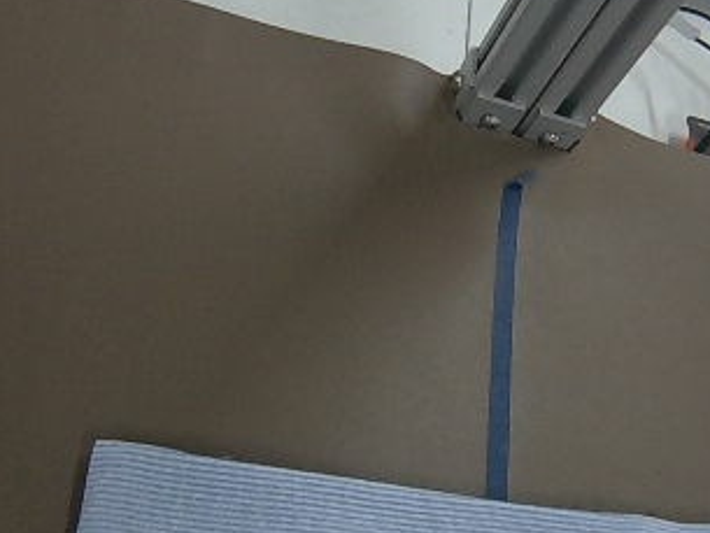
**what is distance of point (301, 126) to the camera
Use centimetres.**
51.6 centimetres.

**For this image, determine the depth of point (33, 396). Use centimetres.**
41.9 centimetres.

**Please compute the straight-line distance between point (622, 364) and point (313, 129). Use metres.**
0.184 metres.

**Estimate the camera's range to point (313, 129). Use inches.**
20.4 inches.

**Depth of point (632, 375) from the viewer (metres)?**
0.502 metres.

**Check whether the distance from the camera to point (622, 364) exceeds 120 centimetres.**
Nope.

